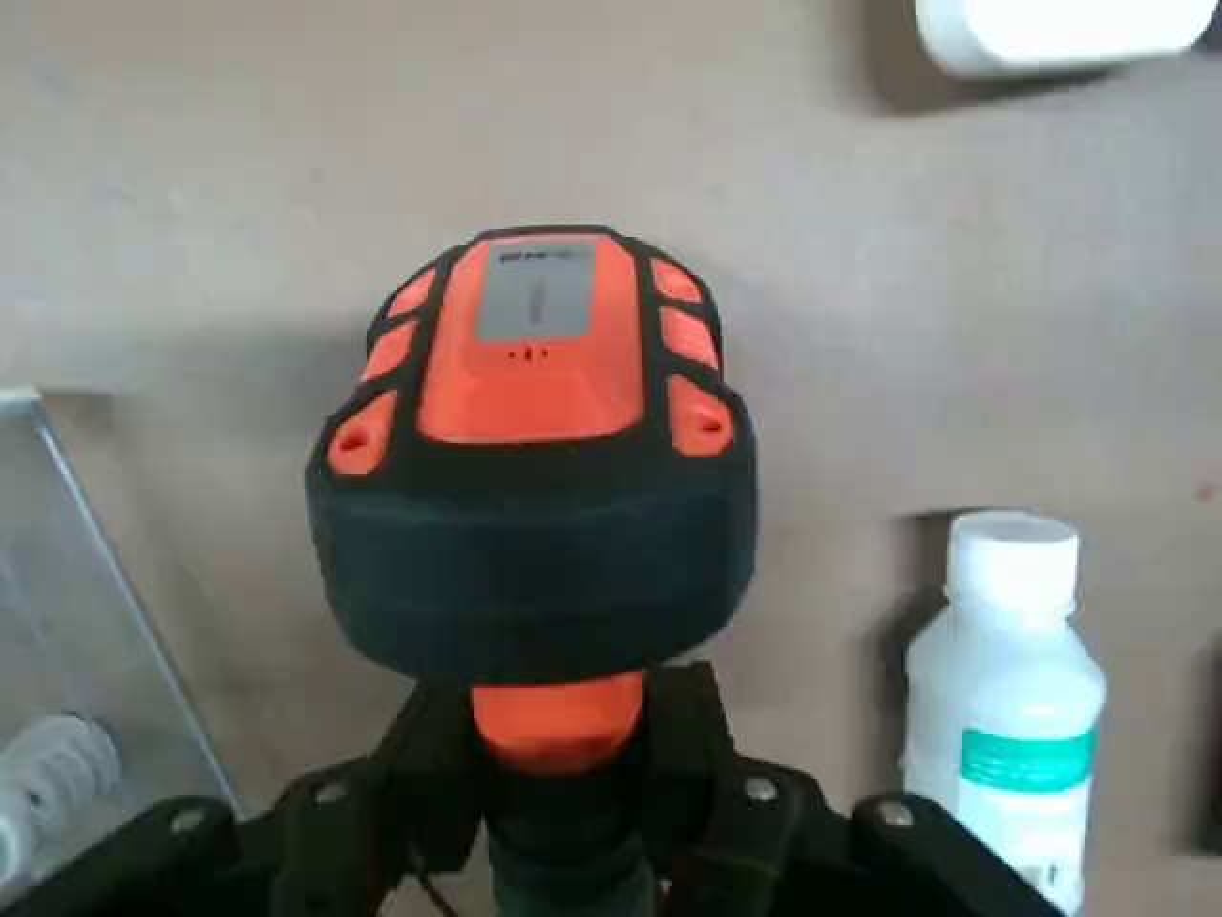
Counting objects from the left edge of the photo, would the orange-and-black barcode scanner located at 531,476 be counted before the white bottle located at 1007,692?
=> yes
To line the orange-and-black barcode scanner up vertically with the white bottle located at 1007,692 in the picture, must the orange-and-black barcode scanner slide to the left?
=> no
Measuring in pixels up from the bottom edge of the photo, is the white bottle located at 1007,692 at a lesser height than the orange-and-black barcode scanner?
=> yes
